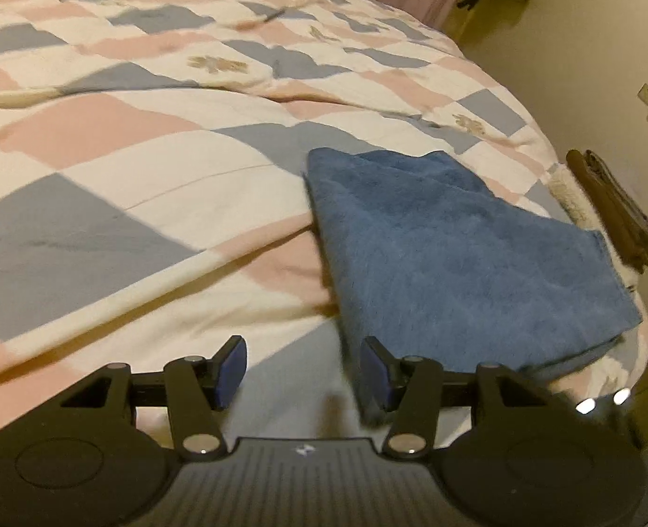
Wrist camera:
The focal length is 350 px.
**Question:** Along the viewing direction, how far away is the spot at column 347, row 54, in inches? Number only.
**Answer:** 23.1

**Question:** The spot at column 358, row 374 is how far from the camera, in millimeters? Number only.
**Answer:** 213

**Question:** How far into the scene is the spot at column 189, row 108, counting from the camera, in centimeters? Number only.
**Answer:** 31.0

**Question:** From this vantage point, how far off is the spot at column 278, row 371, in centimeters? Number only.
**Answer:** 19.6

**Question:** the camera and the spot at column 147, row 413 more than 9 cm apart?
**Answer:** yes

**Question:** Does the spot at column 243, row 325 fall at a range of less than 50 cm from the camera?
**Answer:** yes

